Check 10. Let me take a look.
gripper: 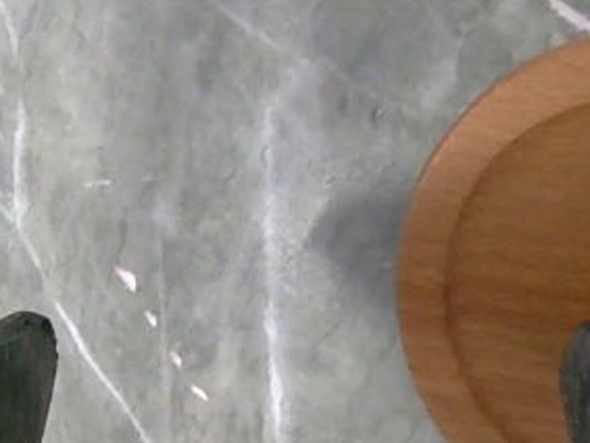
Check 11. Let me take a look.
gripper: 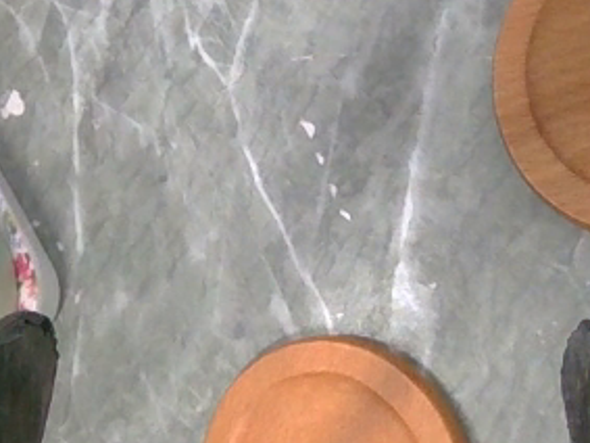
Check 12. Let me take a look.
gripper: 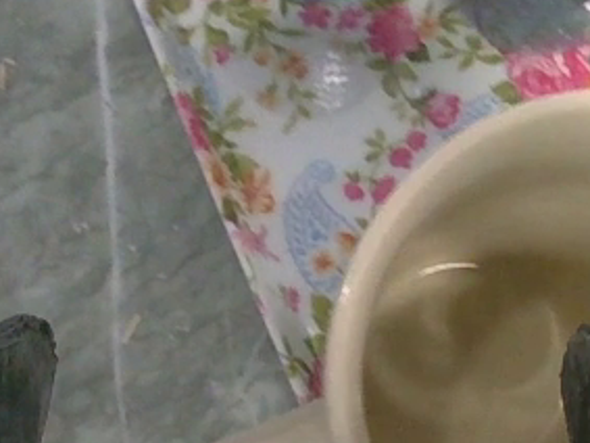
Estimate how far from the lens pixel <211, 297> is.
11.0 in
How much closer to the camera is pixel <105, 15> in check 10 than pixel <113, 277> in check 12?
3.2 in
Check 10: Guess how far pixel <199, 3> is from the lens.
7.3 in
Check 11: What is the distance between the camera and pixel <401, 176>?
10.3 in
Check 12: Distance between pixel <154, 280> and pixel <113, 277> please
0.5 in
